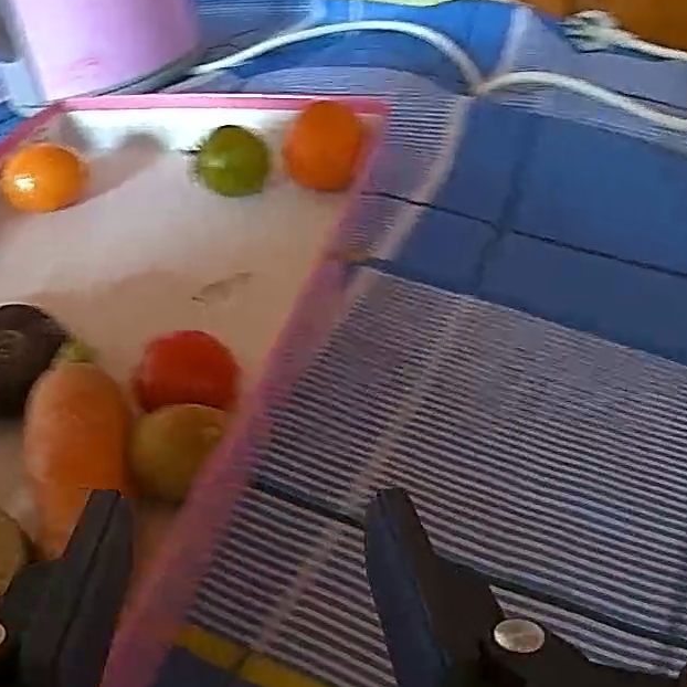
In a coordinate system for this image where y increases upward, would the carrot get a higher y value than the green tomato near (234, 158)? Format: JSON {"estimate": "no"}
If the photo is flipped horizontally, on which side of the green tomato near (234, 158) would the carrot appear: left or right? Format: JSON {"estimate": "right"}
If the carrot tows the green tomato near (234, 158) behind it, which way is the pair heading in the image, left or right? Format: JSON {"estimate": "left"}
